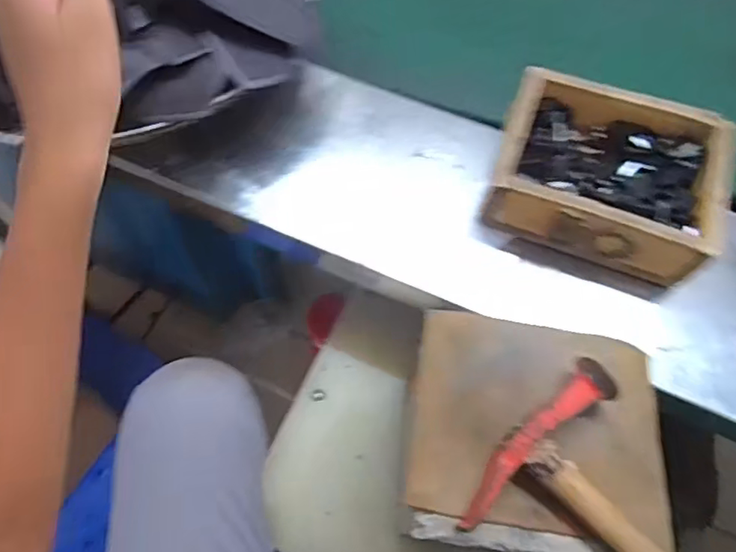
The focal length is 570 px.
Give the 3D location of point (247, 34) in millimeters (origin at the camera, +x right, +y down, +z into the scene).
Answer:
(-106, -211, 485)

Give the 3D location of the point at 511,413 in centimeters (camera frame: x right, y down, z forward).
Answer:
(10.5, 10.2, 43.2)

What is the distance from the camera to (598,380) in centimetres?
40.9

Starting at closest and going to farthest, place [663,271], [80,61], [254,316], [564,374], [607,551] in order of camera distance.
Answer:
[80,61]
[607,551]
[564,374]
[663,271]
[254,316]

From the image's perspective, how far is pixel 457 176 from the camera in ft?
1.89

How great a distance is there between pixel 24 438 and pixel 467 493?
0.928ft

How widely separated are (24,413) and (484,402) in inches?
12.08

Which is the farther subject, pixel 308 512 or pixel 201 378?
pixel 308 512

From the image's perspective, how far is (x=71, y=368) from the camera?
32.3cm

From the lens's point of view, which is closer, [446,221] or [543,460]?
[543,460]

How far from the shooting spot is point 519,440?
0.39 m

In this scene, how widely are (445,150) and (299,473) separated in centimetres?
34.9

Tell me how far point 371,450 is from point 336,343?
11.2 cm

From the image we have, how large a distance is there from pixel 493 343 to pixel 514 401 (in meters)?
0.05

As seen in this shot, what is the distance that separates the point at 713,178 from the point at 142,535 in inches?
21.07

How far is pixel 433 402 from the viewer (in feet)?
1.42

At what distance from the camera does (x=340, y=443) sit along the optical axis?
560 mm

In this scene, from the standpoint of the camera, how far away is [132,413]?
47.5cm

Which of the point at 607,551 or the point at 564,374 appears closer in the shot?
the point at 607,551

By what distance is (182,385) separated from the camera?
46.1cm

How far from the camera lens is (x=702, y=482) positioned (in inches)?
36.61

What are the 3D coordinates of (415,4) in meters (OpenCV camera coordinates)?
(0.060, -0.348, 0.730)

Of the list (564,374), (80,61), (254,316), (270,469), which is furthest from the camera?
(254,316)
